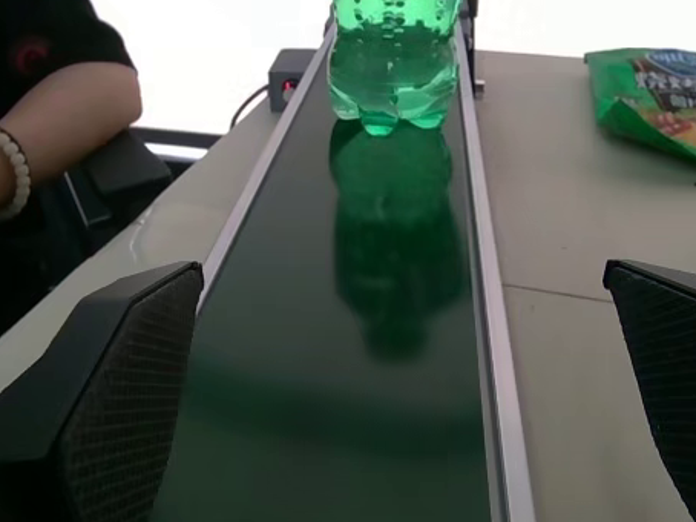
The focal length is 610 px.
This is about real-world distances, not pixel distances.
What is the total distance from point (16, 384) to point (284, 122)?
251 millimetres

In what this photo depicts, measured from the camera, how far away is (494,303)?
0.182 metres

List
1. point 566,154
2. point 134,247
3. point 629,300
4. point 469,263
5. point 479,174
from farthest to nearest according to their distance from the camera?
point 566,154, point 134,247, point 479,174, point 469,263, point 629,300

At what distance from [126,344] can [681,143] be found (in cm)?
39.7

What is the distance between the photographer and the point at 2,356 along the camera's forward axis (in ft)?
0.894

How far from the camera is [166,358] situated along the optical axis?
0.085m

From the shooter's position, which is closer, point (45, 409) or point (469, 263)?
point (45, 409)

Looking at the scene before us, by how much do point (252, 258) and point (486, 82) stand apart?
0.370m

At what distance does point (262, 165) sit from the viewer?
25.9cm

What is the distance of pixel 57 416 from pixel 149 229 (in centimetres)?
30.4

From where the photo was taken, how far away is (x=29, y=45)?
558mm

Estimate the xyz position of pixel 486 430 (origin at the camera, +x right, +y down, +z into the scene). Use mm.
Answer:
(33, 41, 148)

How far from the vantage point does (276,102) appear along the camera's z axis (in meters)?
0.472

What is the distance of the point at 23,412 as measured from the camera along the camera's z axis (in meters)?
0.062

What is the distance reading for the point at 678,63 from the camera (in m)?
0.466

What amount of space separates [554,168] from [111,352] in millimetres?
363

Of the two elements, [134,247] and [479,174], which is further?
[134,247]

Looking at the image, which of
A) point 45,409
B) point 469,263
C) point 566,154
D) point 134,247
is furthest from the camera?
point 566,154

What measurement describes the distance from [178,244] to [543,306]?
193mm

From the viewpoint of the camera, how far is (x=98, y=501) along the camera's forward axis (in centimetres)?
6.5

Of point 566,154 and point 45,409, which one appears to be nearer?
point 45,409

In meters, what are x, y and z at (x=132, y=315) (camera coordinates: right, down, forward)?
(-0.027, 0.007, 0.076)

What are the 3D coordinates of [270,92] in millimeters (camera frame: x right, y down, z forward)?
(-62, -133, 474)
